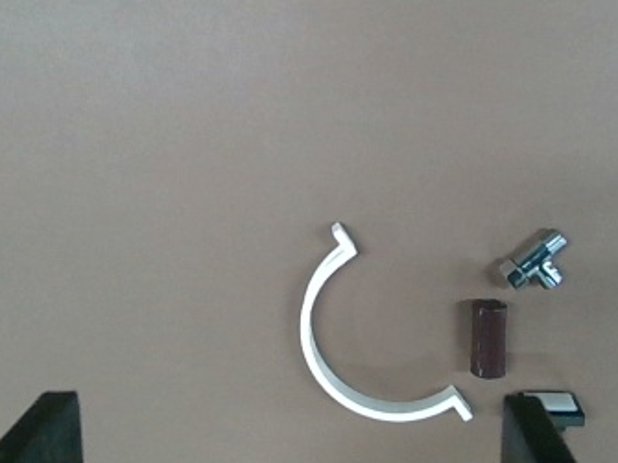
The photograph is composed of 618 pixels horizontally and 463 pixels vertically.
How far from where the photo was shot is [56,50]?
605 mm

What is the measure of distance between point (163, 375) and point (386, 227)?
0.783 ft

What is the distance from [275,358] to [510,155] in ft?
0.882

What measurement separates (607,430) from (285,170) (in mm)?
364

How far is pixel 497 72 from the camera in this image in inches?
22.88

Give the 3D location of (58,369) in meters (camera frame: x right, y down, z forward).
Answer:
(-0.224, 0.122, 0.661)

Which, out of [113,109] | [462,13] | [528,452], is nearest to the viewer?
[528,452]

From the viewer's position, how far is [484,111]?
58.8cm

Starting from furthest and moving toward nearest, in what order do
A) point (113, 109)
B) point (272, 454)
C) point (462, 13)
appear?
point (272, 454)
point (113, 109)
point (462, 13)

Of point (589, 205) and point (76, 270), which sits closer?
point (589, 205)

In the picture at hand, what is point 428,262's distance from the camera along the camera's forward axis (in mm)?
617

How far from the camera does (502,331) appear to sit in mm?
600

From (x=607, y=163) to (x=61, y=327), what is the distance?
1.626 ft

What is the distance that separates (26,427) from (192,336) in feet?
1.680

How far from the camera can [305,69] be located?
0.593 m

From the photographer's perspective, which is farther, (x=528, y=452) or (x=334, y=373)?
(x=334, y=373)

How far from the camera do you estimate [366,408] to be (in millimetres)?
625

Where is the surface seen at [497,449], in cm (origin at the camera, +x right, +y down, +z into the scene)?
(16.7, 19.1, 64.5)

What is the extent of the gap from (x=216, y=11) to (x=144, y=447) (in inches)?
15.44

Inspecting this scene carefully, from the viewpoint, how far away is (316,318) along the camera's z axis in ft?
2.079

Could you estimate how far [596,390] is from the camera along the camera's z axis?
0.628 m

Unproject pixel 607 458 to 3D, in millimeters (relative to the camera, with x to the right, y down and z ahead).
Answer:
(264, 200, 639)

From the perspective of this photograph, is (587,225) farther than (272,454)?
No
